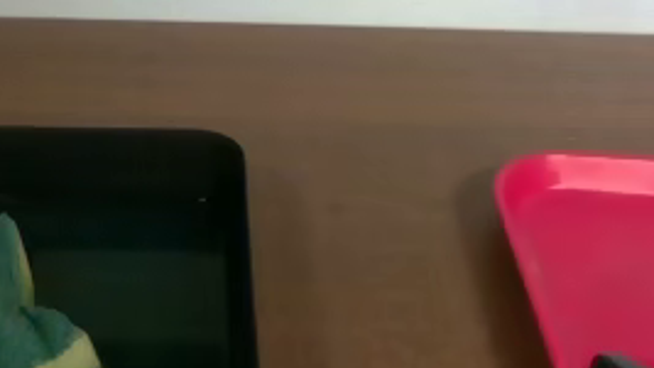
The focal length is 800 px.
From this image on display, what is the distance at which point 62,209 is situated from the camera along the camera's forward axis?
0.39m

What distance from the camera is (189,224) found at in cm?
39.6

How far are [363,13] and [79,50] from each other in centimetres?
21.9

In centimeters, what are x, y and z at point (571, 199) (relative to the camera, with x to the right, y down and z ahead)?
(12.6, 0.7, 44.8)

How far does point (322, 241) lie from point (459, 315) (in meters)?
0.07

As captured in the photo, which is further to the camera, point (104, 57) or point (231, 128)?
point (104, 57)

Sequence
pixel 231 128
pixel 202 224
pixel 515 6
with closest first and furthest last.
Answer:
1. pixel 202 224
2. pixel 231 128
3. pixel 515 6

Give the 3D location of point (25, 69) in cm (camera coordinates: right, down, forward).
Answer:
(-20.8, -7.8, 52.1)

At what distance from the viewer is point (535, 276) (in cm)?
37.6

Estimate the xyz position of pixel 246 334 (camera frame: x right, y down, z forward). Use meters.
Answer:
(-0.032, 0.057, 0.308)

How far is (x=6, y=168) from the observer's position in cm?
38.6

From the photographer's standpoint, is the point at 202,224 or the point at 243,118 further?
the point at 243,118

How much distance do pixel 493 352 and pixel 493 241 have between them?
0.08m

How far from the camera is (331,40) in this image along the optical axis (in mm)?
599

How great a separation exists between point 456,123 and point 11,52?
311mm

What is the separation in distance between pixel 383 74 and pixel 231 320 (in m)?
0.27

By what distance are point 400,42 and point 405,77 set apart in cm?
5.6

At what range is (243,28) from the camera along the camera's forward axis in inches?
23.75

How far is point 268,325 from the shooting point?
0.35m

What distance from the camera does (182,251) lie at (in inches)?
14.89

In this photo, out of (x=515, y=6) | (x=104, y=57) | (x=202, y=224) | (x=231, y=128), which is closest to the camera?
(x=202, y=224)

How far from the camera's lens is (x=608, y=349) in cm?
35.9
